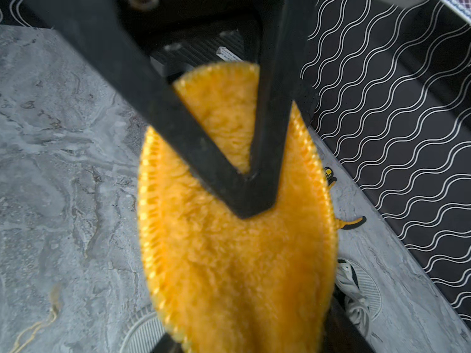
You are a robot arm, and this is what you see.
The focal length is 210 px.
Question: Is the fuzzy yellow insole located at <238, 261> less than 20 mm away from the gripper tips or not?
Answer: no

